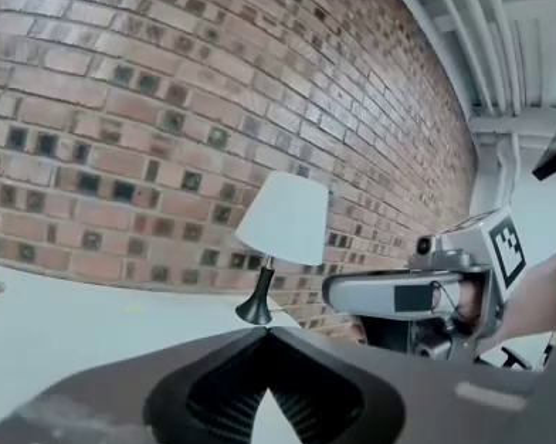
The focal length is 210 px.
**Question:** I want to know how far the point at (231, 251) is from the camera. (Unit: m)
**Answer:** 0.556 m

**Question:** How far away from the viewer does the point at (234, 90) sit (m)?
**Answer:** 0.457 m

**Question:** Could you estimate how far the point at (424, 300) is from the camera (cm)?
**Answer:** 13.8 cm

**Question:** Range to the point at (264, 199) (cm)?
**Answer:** 44.2 cm

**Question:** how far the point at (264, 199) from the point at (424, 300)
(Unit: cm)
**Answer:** 35.0 cm

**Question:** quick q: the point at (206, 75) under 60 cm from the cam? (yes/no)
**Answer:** yes

